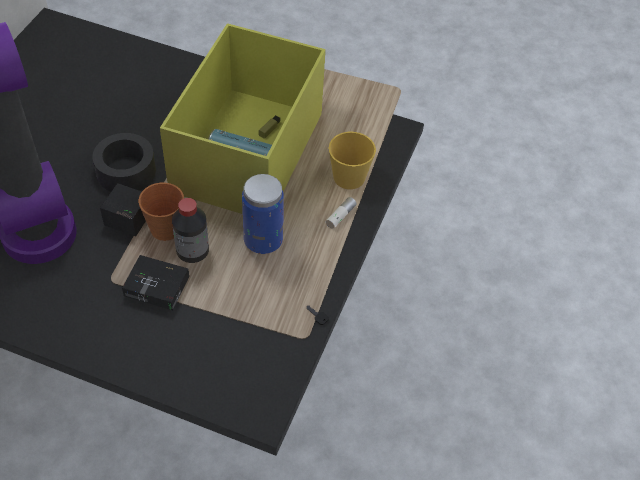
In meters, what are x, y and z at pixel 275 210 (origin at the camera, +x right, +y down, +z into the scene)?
(-0.075, -0.050, 1.501)

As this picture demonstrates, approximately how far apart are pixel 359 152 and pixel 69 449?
0.999 meters

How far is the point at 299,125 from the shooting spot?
5.420 feet

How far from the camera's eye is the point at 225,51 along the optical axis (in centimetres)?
173.2

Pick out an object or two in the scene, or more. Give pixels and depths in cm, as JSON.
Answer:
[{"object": "bottle", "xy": [190, 232], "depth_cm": 150.4}]

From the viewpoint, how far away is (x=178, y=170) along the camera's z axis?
1609 millimetres

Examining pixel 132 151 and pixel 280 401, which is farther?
pixel 132 151

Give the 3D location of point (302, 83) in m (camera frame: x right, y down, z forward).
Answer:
(-0.034, -0.309, 1.757)

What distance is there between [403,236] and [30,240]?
119.9 cm

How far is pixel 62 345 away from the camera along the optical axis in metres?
1.465

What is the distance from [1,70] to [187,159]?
376 mm

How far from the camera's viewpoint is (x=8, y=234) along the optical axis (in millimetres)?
1505

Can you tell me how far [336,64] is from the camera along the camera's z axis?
291.3 centimetres

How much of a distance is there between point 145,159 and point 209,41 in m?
1.394

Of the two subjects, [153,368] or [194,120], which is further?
[194,120]

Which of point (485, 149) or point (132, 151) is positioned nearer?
point (132, 151)

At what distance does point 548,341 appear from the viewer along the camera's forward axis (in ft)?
7.565

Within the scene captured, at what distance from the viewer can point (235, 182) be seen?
1580 mm
